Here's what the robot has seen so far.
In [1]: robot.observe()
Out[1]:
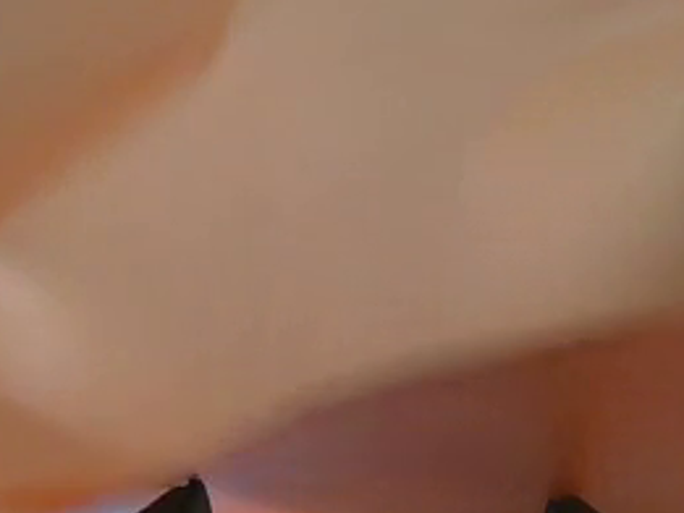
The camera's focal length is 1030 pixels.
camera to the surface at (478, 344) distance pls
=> 16cm.
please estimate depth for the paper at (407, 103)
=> 17cm.
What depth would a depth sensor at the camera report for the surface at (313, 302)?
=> 17cm.
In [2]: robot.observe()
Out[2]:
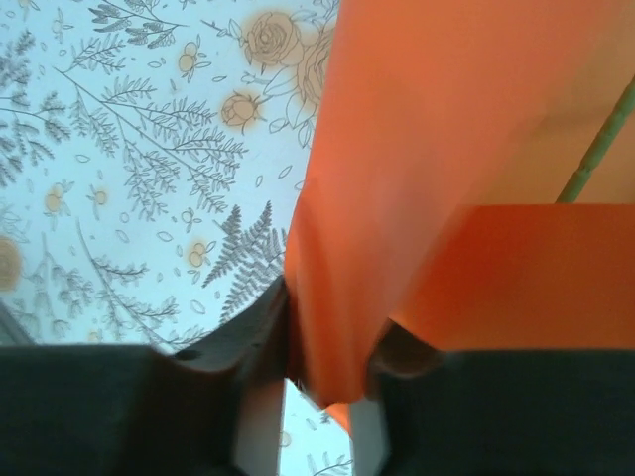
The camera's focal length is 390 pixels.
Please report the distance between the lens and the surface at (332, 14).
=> 19cm.
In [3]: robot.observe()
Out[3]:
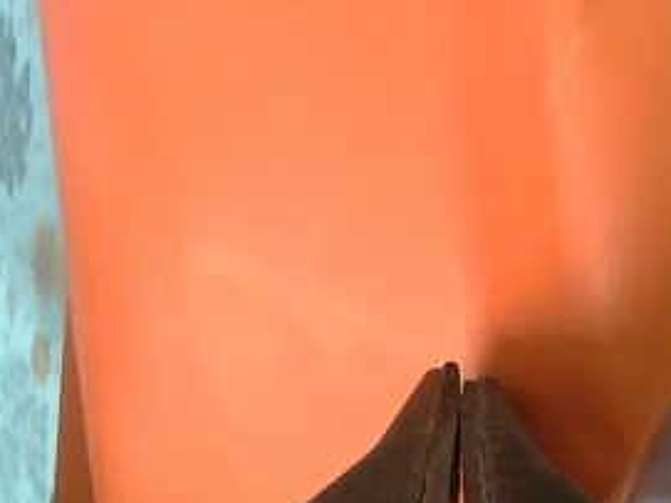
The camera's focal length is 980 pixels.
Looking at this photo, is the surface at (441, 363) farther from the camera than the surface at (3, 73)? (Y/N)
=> N.
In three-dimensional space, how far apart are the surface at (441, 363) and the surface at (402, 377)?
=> 1cm.
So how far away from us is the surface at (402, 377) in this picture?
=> 17cm.
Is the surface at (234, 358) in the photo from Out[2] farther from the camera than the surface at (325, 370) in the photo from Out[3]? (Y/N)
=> N.
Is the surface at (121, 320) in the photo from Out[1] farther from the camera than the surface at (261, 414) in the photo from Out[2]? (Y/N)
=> Y.
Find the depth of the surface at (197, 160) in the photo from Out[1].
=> 19cm.
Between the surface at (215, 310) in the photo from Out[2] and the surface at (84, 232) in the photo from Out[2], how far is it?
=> 11cm.
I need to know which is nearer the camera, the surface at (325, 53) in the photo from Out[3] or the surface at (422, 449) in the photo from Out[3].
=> The surface at (422, 449) in the photo from Out[3].
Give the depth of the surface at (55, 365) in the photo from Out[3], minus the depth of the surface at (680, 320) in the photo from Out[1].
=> 22cm.
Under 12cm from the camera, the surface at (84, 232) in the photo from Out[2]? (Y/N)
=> N.
